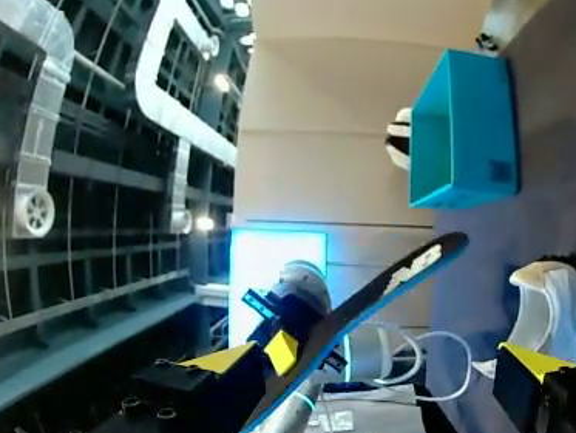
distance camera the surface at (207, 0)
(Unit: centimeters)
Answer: 501.9 cm.
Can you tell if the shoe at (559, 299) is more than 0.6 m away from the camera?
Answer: No.
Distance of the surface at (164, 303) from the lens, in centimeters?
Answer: 584.1 cm.
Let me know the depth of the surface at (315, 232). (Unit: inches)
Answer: 84.4 in.
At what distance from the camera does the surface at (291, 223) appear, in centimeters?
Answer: 230.5 cm.
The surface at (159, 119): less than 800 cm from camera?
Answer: Yes.
